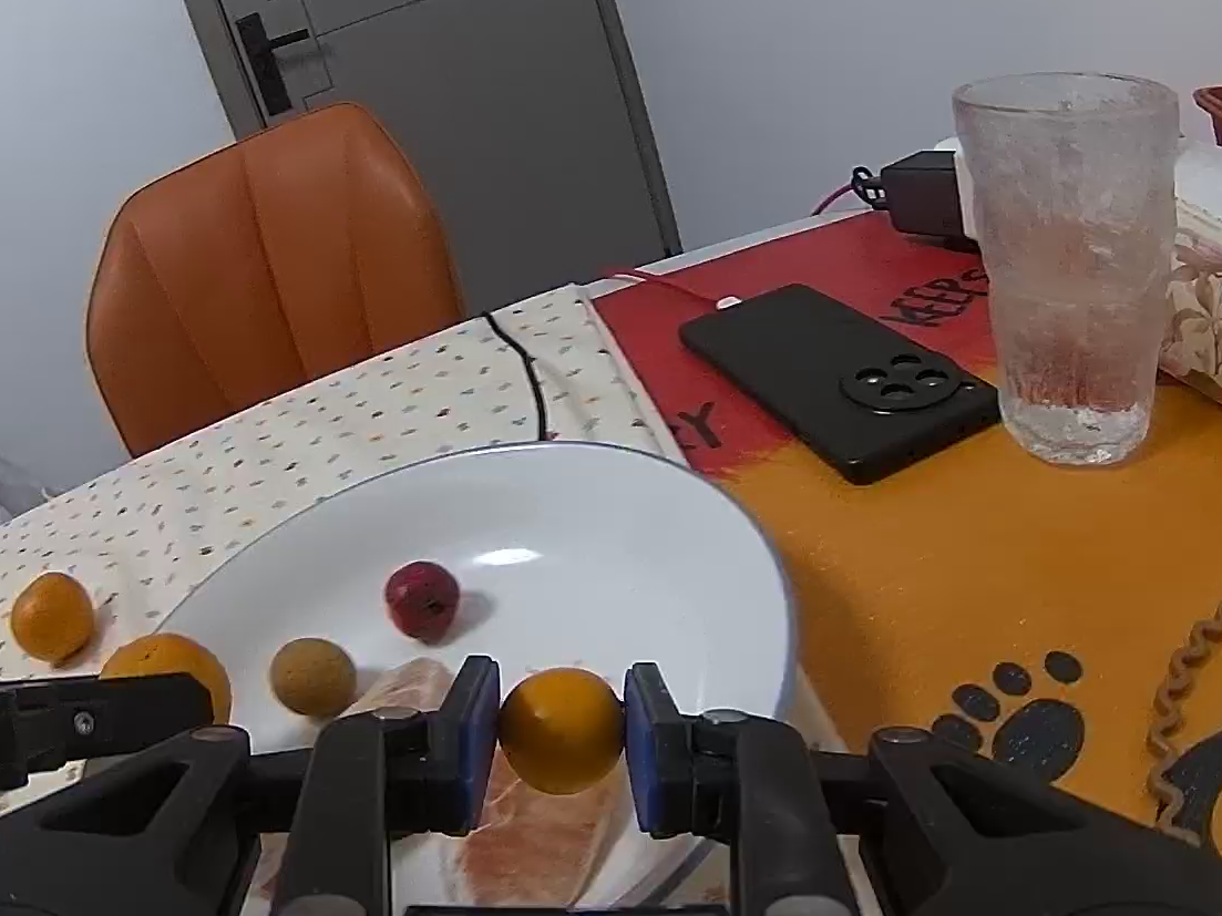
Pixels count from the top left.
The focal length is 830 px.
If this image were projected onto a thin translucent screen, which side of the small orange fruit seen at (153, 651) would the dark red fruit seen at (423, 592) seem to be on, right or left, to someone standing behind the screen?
left
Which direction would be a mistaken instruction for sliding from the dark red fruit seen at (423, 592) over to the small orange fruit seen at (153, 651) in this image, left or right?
right
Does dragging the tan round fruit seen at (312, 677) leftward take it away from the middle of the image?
yes
